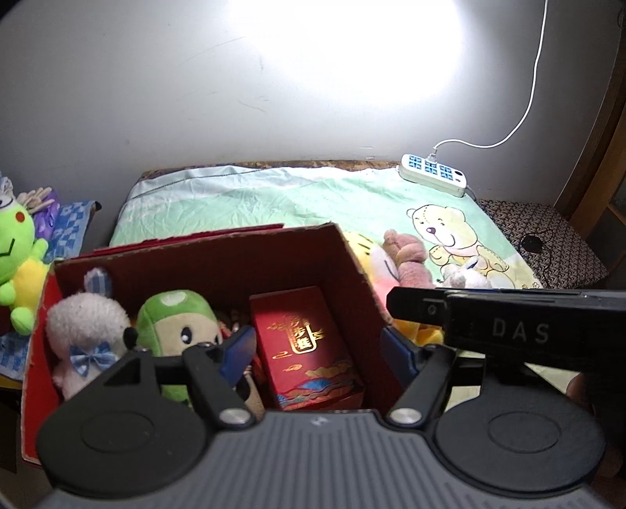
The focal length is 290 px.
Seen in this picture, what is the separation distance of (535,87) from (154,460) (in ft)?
3.732

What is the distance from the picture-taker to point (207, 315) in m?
0.230

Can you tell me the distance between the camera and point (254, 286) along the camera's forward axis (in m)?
0.307

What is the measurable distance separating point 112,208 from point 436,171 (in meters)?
0.819

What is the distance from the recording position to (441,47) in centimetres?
52.8

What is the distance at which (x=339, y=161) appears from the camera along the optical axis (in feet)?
2.257

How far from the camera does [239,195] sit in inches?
20.35

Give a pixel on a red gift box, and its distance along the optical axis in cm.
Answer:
(305, 345), 28.0 cm

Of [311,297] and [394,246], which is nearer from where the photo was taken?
[311,297]

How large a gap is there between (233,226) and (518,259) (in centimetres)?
56.4

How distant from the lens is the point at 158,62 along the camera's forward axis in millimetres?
406

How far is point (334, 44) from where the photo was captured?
0.489 meters

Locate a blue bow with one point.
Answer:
(95,359)

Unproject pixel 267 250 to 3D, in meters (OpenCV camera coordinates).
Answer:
(-0.053, -0.010, 0.277)

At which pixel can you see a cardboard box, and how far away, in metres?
[219, 266], 0.270 metres

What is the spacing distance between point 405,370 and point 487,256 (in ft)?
1.639

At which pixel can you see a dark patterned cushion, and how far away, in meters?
(548, 235), 0.885 meters

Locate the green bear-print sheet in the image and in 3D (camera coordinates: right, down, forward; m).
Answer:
(274, 200), at (-0.088, -0.109, 0.516)

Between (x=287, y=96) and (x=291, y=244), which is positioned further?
(x=287, y=96)

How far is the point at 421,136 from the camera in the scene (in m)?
0.713

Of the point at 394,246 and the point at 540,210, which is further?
the point at 540,210

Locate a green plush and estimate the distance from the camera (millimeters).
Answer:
(176,325), 202 millimeters

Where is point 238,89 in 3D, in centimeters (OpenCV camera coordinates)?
(-17.6, -35.3, 51.0)
